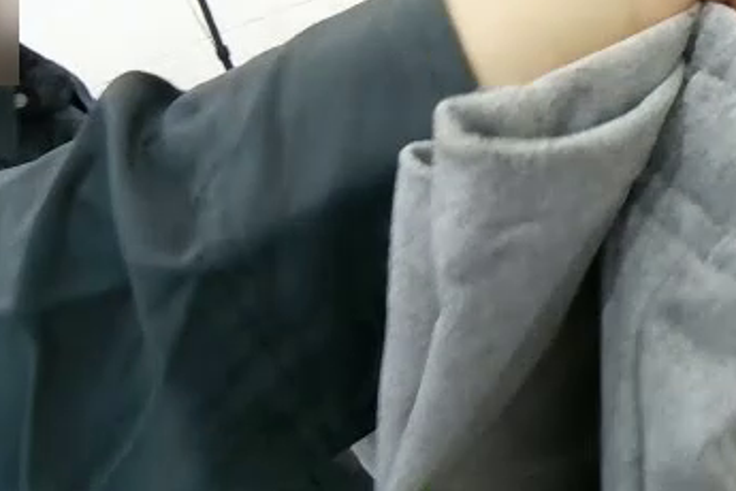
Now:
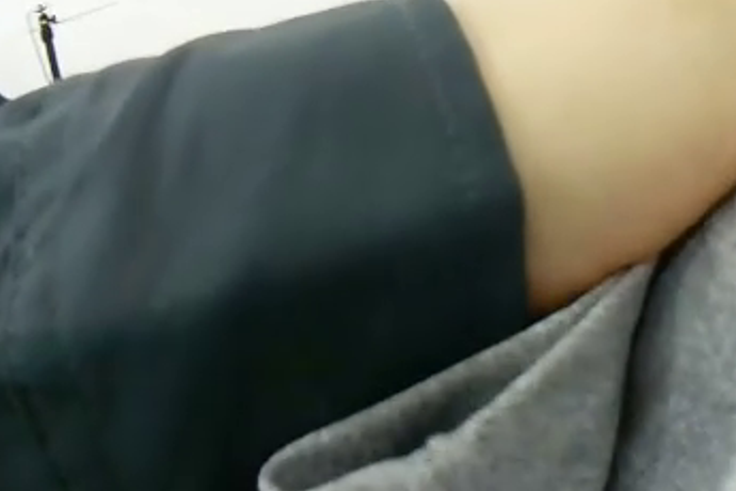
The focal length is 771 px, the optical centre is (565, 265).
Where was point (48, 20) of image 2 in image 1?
out of view
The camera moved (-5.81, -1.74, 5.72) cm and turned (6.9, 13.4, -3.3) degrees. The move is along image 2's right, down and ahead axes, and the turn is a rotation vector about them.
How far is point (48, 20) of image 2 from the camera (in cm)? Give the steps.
Match in image 1: out of view, so can't triangulate
Depth by eye ≈ 142.6 cm
